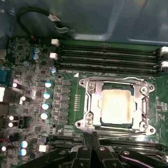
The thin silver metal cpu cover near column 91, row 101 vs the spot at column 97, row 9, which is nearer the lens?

The spot at column 97, row 9

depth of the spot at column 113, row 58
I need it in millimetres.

195 mm

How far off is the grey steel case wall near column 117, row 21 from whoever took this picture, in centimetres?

16.1 cm

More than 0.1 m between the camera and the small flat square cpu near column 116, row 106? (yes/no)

Yes

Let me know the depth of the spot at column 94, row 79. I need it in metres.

0.187 m

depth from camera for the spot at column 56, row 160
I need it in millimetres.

95 mm

